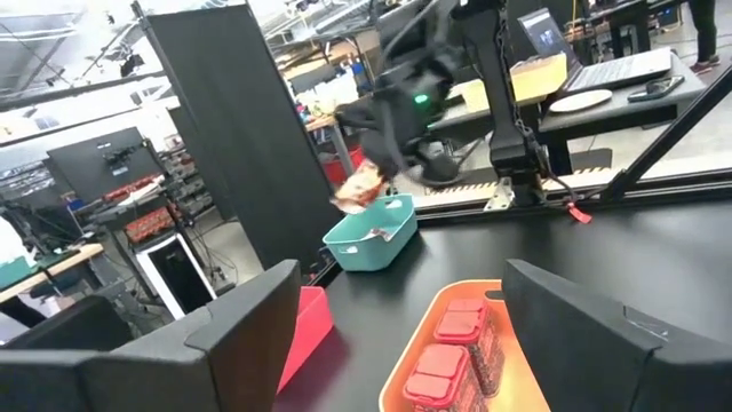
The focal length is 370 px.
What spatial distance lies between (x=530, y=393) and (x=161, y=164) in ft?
11.074

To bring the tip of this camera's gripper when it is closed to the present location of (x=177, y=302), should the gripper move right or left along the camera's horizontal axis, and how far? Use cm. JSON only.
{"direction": "left", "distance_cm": 73.5}

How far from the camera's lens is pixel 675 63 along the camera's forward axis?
1.067m

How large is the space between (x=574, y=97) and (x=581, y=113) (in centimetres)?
12.1

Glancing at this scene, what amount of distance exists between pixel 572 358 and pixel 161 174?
3527 mm

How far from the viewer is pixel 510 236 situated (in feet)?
2.188

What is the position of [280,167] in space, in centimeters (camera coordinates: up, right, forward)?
(22.0, -46.3, 194.1)

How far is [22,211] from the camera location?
121.68 inches

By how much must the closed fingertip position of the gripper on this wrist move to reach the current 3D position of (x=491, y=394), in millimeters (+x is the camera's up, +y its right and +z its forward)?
(-171, 115, 269)

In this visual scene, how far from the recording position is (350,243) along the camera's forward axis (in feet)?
2.330

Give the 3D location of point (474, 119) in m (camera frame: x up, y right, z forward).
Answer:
(0.269, 0.313, 1.104)

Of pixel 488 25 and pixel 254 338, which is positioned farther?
pixel 488 25

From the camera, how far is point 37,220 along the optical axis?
3063 millimetres

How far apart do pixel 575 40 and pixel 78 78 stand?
5.783 meters

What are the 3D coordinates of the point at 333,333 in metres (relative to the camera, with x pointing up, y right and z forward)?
(-0.200, -0.058, 0.596)

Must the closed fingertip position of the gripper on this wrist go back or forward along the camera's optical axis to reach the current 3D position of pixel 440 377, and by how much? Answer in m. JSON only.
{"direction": "forward", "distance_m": 0.221}

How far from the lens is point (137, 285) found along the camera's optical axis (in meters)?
3.195

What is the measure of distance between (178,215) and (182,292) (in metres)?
2.338

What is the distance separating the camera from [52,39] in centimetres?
440.7

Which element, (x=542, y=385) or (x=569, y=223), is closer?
(x=542, y=385)

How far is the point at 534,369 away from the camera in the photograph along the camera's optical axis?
0.090 metres

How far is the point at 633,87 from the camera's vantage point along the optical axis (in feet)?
3.342

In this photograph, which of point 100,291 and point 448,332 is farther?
point 100,291

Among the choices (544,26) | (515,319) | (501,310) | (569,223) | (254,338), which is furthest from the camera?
(544,26)

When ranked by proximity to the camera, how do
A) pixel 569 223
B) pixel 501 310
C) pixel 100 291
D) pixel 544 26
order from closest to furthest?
pixel 501 310
pixel 569 223
pixel 544 26
pixel 100 291

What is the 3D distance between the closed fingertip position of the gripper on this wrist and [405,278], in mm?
573

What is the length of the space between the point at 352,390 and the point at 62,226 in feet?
12.116
